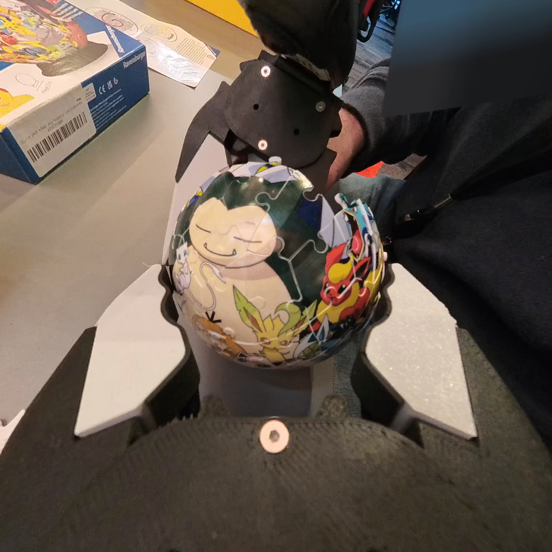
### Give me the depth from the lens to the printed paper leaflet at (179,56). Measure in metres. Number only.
0.35

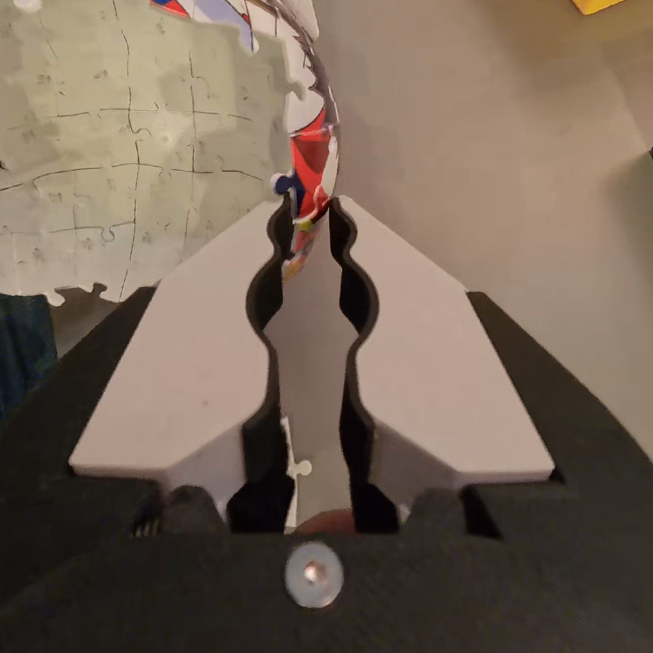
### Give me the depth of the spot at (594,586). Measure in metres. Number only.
0.06

